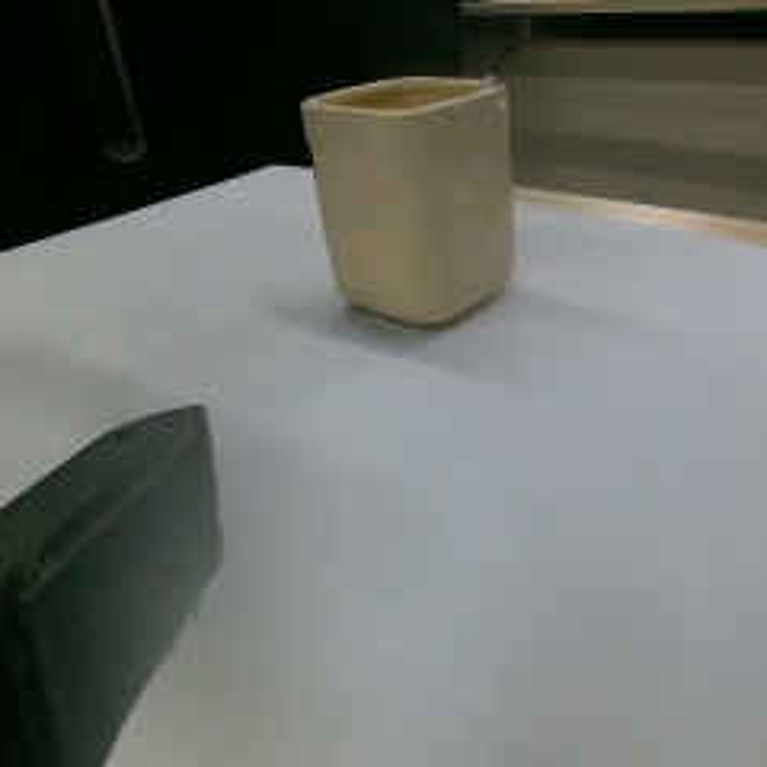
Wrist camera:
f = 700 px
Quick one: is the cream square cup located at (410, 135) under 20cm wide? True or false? True.
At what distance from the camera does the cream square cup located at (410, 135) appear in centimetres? Depth: 30.2cm.
